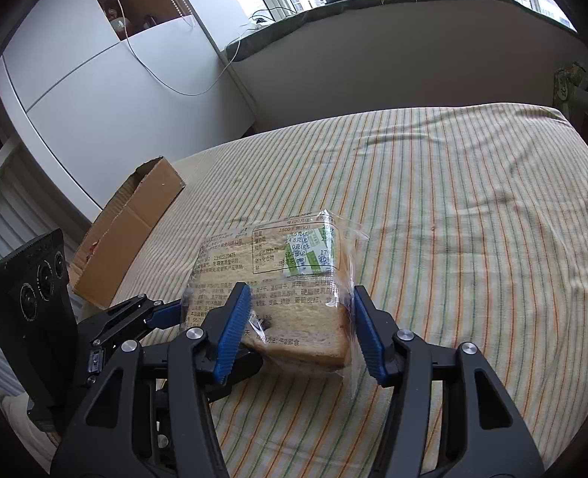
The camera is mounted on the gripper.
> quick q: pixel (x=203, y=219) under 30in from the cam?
yes
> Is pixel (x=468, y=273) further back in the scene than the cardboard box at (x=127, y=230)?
no
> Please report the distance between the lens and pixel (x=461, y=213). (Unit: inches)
5.1in
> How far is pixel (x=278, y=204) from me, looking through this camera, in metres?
0.215m
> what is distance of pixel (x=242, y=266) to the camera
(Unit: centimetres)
13.1cm
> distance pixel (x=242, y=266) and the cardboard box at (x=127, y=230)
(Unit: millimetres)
248mm
